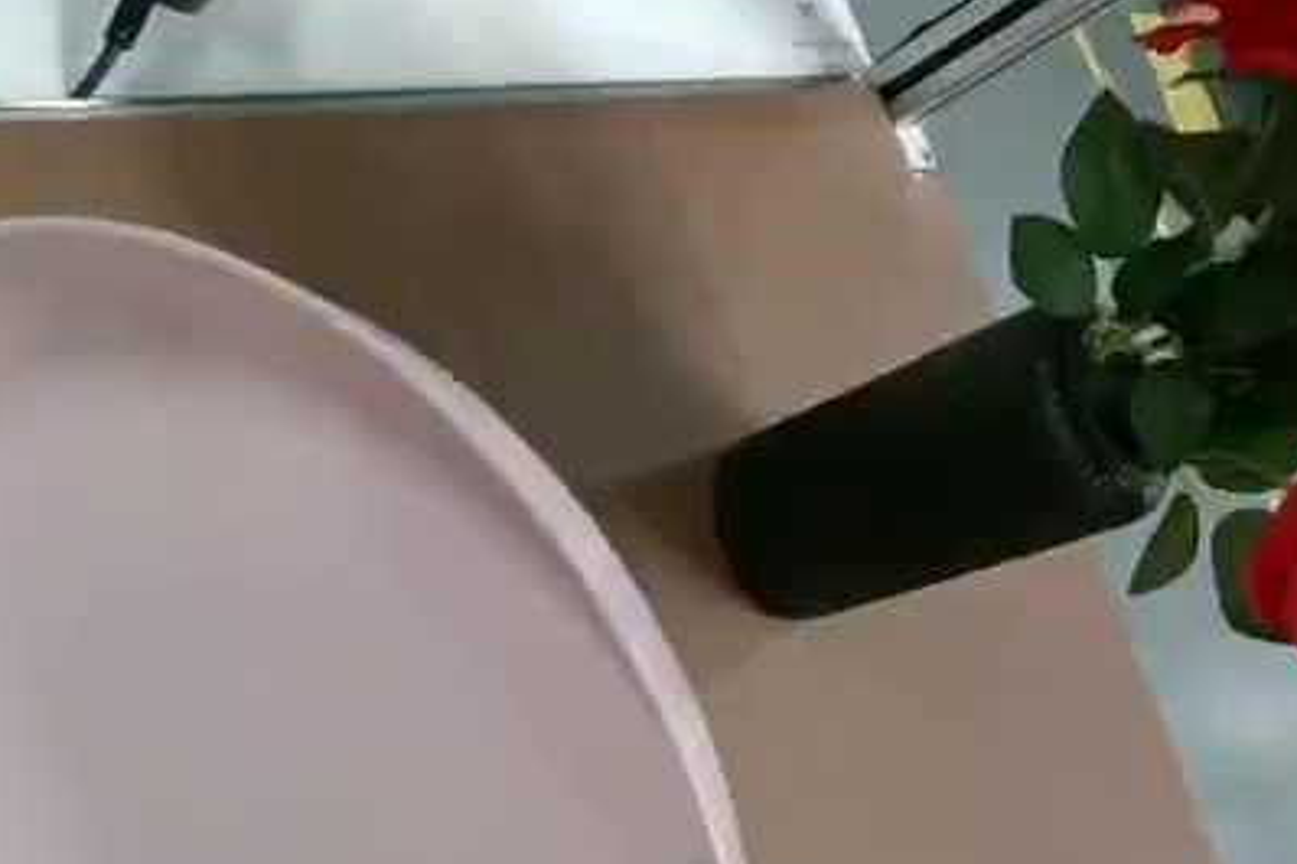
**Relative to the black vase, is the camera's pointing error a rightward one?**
No

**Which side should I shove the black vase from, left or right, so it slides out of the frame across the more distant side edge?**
Right

